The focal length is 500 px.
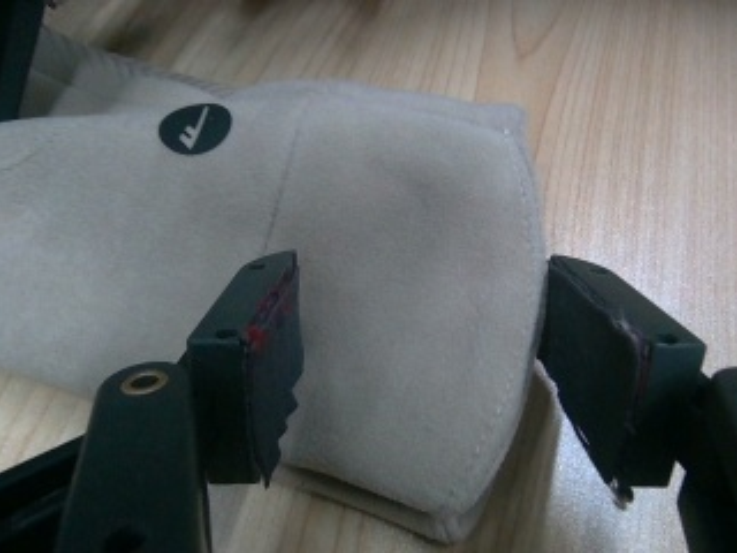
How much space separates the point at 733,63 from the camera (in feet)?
0.49

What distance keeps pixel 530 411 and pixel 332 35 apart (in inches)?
5.11

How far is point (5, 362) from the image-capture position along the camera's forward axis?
9.9 cm

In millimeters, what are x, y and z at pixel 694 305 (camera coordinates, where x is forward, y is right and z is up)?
(115, 76, -7)

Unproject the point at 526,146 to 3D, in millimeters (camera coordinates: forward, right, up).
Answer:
(130, 41, 34)

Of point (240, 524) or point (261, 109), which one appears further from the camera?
point (261, 109)

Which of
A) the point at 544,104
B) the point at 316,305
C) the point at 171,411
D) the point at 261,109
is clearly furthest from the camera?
the point at 544,104

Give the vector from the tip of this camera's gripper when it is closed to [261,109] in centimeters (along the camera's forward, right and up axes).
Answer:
(1.0, -3.8, 4.9)

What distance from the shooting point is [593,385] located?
0.257ft

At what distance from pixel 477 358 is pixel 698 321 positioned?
0.06m

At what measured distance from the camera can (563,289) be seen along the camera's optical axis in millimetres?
89

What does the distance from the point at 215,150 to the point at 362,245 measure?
4.4 cm

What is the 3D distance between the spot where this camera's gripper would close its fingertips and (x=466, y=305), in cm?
1.8

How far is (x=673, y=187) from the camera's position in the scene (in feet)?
0.43

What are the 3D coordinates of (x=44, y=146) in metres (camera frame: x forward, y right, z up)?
(0.113, -0.073, 0.029)

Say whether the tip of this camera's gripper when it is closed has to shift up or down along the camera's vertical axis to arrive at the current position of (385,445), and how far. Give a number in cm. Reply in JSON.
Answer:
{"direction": "down", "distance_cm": 2.2}

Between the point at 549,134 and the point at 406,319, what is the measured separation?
78mm

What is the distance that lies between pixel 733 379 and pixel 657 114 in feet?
0.35

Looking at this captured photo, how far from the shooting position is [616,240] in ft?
0.41

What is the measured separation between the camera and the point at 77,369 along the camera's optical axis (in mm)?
99

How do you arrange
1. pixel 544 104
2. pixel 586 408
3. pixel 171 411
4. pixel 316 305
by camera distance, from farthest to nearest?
1. pixel 544 104
2. pixel 316 305
3. pixel 586 408
4. pixel 171 411

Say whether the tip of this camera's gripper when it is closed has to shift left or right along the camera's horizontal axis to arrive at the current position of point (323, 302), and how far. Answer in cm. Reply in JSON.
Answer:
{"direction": "left", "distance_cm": 2.0}

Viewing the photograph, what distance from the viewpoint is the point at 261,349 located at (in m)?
0.07

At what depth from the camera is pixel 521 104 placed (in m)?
0.14

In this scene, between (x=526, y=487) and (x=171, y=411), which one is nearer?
(x=171, y=411)

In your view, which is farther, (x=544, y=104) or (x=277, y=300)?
(x=544, y=104)
